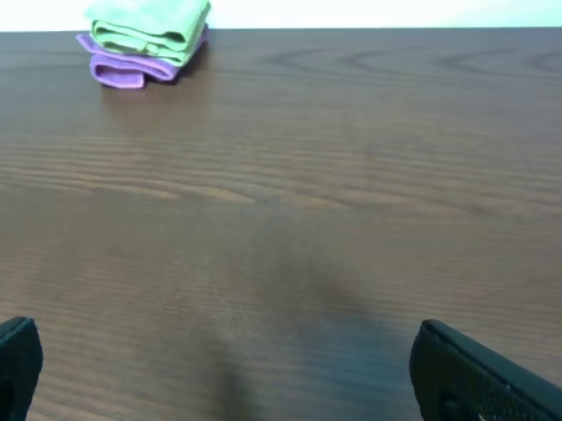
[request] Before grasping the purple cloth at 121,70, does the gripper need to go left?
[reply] yes
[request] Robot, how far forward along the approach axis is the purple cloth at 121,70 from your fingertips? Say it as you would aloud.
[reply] four hundred eleven millimetres
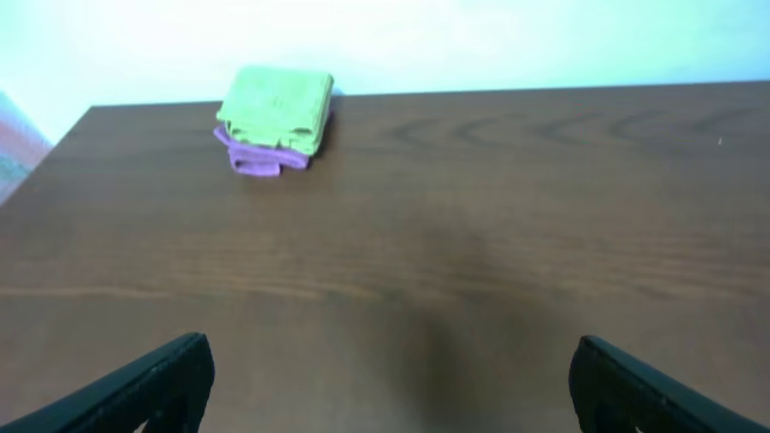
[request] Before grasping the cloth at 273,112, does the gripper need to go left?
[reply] yes
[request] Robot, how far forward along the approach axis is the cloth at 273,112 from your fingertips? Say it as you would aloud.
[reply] four hundred twenty-two millimetres
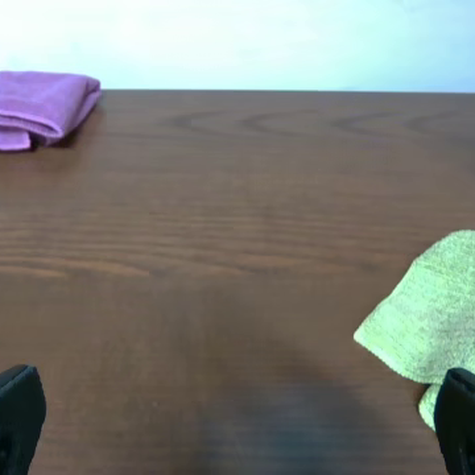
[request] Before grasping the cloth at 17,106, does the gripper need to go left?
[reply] yes
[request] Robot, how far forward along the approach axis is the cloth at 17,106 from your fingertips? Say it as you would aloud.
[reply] three hundred seventy-nine millimetres
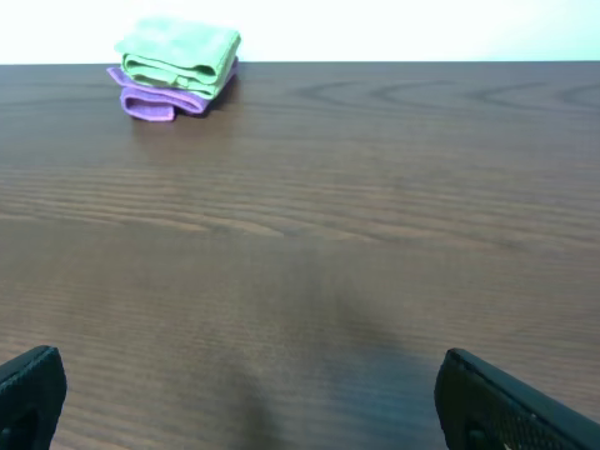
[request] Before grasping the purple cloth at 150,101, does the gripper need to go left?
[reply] yes
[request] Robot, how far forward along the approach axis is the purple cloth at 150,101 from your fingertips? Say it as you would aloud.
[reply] four hundred fourteen millimetres
